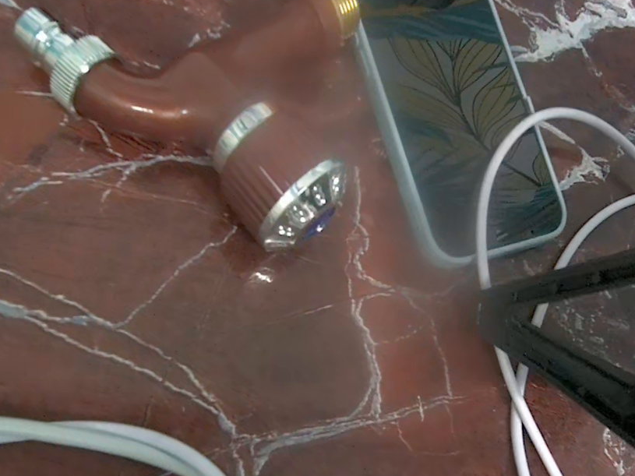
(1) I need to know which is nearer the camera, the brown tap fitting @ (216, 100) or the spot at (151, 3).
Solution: Looks like the brown tap fitting @ (216, 100).
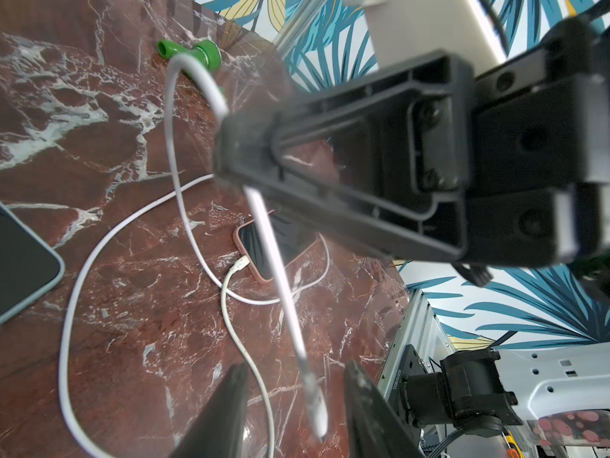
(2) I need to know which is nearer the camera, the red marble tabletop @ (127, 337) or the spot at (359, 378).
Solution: Looks like the spot at (359, 378).
